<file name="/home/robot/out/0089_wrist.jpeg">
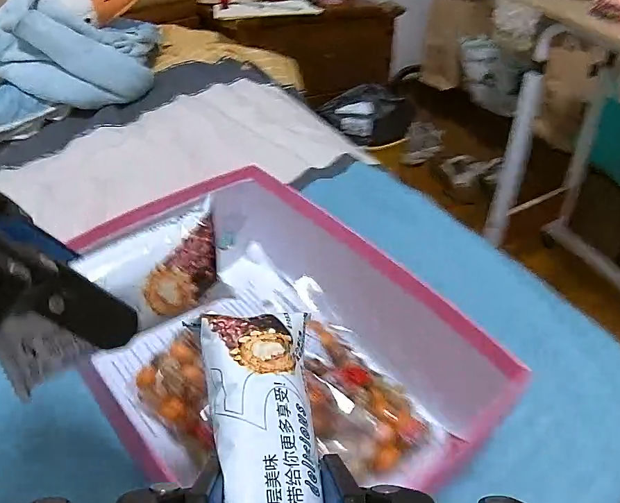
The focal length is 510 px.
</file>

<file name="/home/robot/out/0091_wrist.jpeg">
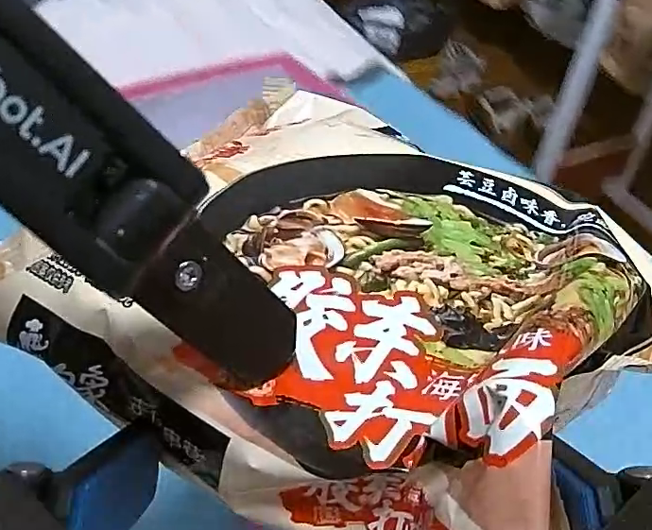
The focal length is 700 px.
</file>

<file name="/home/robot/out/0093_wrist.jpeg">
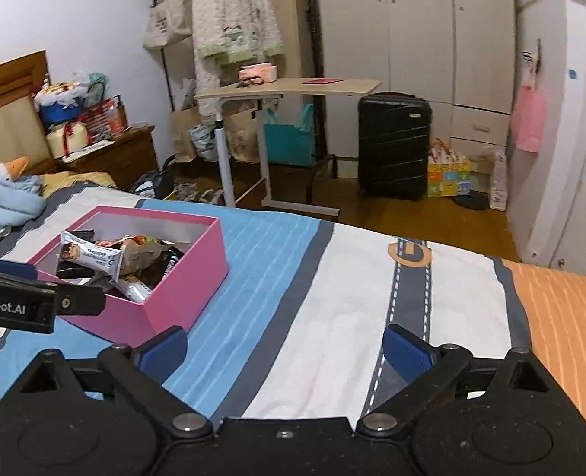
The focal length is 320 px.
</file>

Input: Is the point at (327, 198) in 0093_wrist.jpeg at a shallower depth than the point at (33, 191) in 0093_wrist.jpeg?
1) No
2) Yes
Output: 1) No
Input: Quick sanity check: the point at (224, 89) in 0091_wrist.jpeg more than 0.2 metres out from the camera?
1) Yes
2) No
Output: 1) Yes
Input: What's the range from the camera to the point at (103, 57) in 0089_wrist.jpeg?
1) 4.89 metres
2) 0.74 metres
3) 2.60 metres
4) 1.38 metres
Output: 2) 0.74 metres
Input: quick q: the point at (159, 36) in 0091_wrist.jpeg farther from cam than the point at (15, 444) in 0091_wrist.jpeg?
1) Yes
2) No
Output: 1) Yes
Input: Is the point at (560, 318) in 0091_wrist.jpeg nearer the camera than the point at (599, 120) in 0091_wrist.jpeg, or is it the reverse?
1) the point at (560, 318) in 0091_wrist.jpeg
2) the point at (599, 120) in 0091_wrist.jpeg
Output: 1) the point at (560, 318) in 0091_wrist.jpeg
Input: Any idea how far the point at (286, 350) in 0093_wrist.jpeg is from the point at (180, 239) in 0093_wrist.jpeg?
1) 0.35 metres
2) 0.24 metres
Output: 2) 0.24 metres
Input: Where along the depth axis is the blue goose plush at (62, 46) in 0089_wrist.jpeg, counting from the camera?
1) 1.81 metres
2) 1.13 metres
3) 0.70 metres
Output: 3) 0.70 metres
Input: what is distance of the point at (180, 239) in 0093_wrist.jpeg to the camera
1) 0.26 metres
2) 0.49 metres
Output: 2) 0.49 metres
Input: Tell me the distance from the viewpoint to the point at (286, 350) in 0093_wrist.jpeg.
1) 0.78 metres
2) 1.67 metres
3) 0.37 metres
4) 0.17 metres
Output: 3) 0.37 metres
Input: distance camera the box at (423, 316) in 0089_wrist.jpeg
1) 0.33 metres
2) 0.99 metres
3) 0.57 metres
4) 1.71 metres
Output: 1) 0.33 metres
